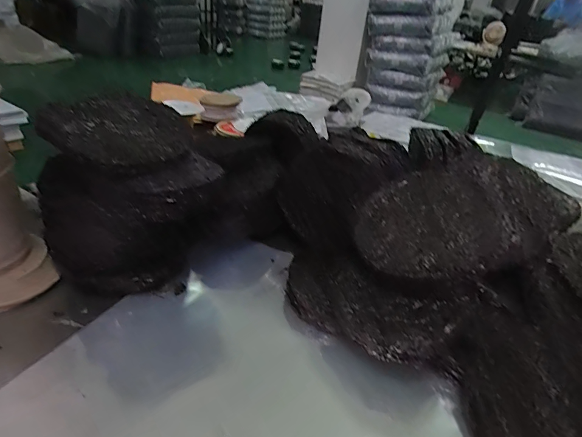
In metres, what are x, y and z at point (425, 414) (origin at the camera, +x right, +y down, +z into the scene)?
(0.187, 0.273, 0.520)

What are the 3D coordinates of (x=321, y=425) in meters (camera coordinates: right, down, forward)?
(0.040, 0.271, 0.489)

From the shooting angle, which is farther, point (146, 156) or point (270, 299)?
point (270, 299)

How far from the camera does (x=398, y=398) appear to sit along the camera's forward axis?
54.1 cm

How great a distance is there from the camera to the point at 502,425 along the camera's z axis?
46.4 cm

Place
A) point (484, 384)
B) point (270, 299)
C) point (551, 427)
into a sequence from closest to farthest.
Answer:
point (551, 427), point (484, 384), point (270, 299)

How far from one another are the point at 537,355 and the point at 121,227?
595mm

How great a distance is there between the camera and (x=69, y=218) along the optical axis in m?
0.565

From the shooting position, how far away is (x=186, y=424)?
1.477ft

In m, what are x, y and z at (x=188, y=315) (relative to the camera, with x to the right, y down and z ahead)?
(-0.175, 0.166, 0.640)

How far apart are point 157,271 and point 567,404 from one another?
587mm

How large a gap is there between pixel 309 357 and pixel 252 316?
0.167 meters

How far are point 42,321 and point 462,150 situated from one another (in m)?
0.892

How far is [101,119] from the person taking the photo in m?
0.548

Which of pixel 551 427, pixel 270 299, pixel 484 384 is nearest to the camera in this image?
pixel 551 427

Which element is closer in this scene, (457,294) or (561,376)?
(561,376)

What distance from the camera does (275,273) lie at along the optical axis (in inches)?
29.21

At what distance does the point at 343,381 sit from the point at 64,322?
435 mm

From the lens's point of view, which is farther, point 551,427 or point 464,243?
point 464,243

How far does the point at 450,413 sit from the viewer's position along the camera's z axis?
51.4cm

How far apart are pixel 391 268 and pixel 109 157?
428mm

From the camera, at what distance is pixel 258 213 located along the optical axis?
74.8 cm

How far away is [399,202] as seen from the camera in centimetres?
62.6
